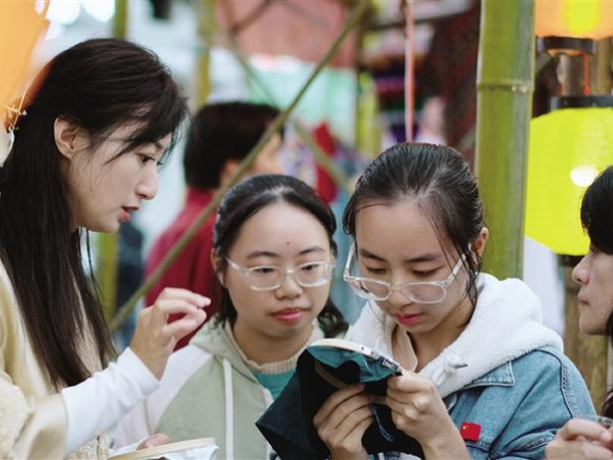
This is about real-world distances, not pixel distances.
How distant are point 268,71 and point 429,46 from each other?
4.63ft

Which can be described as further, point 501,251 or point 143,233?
point 143,233

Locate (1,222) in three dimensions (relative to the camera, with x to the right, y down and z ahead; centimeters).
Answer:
(-65, -2, 206)

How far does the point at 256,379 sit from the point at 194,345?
0.23 m

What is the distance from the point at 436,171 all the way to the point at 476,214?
5.1 inches

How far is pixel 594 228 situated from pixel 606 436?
0.52 metres

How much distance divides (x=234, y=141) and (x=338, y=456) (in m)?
2.51

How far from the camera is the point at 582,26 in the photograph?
2.70 metres

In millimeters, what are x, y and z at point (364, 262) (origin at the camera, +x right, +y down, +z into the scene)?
(122, 68, 2053)

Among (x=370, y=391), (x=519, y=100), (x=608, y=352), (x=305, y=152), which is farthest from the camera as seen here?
(x=305, y=152)

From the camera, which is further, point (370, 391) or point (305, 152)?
point (305, 152)

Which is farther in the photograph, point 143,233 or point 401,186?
point 143,233

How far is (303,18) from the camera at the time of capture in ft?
20.3

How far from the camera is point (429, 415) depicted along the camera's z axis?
1.82 m

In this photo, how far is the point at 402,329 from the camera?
2.21 metres

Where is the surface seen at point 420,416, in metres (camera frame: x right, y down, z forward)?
(0.21, 0.34, 1.82)

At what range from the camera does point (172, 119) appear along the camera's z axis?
2.18 meters

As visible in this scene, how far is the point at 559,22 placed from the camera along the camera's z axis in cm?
269

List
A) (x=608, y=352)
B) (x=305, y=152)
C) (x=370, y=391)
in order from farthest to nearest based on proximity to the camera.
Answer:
(x=305, y=152) > (x=608, y=352) > (x=370, y=391)

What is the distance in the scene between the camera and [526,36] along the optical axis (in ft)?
8.08

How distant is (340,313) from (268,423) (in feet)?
3.30

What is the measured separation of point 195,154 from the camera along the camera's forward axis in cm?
436

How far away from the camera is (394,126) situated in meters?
7.16
